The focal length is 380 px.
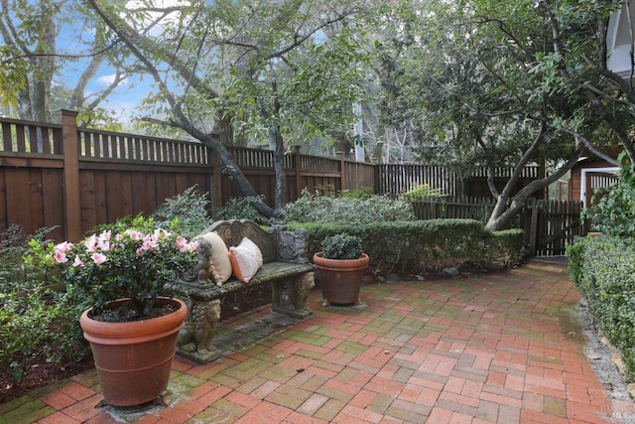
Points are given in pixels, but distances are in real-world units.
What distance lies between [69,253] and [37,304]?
710mm

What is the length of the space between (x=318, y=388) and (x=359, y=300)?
76.8 inches

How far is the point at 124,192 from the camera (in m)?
4.64

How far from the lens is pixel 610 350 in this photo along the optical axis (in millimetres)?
2939

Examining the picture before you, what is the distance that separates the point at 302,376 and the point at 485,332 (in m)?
1.82

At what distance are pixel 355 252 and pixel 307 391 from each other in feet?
6.36

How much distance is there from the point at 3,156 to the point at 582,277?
5.51 meters

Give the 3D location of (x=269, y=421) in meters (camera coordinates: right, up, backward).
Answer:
(-0.26, -1.14, -2.08)

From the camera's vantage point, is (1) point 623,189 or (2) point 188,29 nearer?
(1) point 623,189

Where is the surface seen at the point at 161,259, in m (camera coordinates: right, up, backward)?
(-0.93, -0.28, -2.26)

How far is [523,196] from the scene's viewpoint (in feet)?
23.6

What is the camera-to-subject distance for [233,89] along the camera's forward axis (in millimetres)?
5266

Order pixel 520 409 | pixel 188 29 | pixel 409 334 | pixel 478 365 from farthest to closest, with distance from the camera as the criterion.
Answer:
pixel 188 29
pixel 409 334
pixel 478 365
pixel 520 409

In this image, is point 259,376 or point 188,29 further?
point 188,29

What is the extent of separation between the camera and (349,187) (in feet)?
33.2

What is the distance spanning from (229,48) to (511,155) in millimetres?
5912

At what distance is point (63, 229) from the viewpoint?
3.98 metres

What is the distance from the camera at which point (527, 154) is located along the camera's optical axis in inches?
278

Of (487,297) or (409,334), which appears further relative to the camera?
(487,297)

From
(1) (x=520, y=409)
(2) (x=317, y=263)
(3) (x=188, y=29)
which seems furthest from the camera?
(3) (x=188, y=29)

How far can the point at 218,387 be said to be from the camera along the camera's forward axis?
2434mm

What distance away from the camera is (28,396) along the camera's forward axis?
2.30 metres

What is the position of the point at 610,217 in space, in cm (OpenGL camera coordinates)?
(287, -6, -373)
